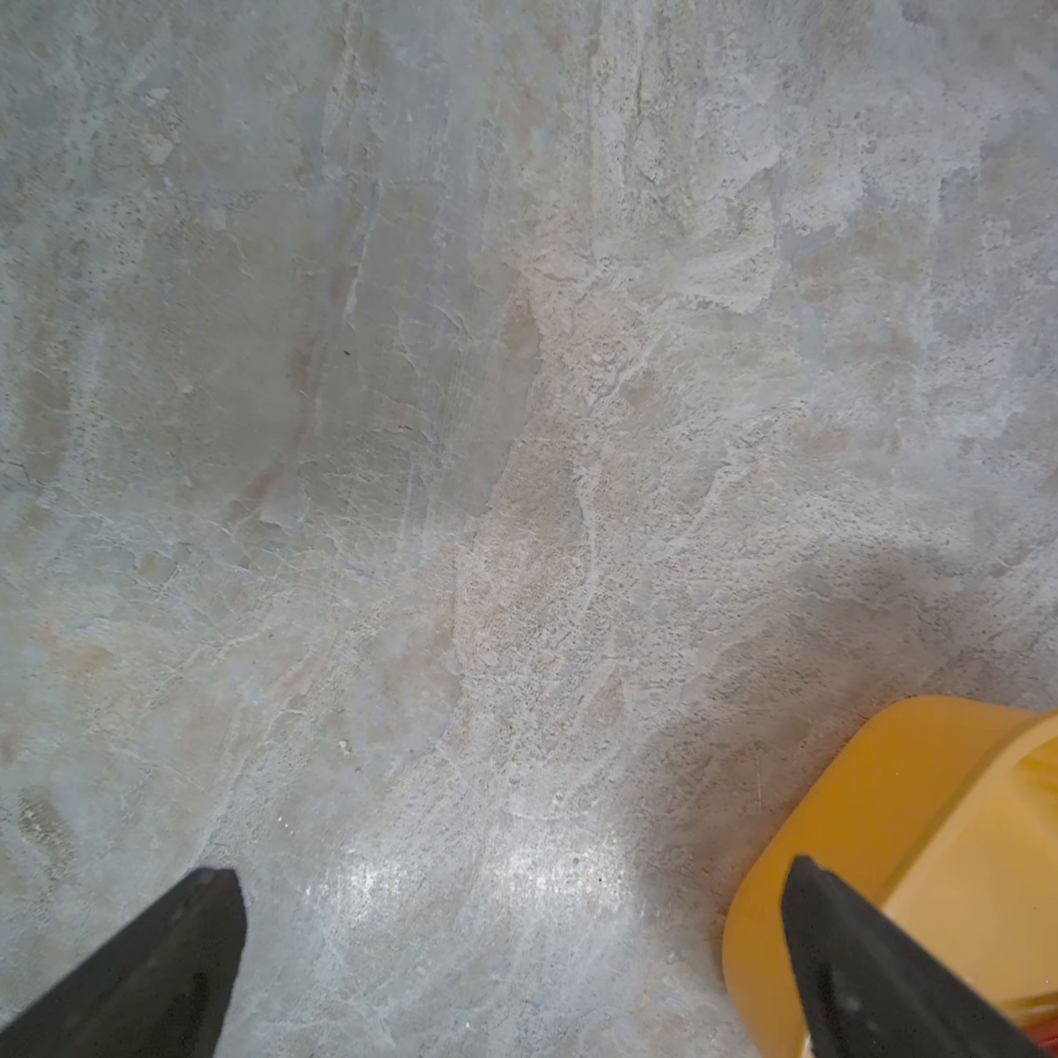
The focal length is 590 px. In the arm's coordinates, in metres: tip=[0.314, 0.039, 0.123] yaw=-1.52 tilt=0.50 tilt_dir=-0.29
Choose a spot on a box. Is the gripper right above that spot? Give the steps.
Box: pixel (884, 778)
Spot straight below the gripper: (460, 706)
Gap right in the image ≈ 0.134 m
Gap up in the image ≈ -0.019 m
Image right, in the arm's axes = (cos(yaw), sin(yaw)) = (cos(-1.52), sin(-1.52)) = (0.051, -0.999)
Image up, in the arm's axes = (-sin(yaw), cos(yaw)) = (0.999, 0.051)
Move = gap right × image right + gap up × image up = 0.134 × (0.051, -0.999) + (-0.019) × (0.999, 0.051) = (-0.012, -0.135) m
Goal = tip + move = (0.314, 0.039) + (-0.012, -0.135) = (0.302, -0.096) m
Length of the move = √((-0.012)² + (-0.135)²) = 0.136 m
Lined up (within 0.02 m)? 0.136 ≥ 0.02, so no
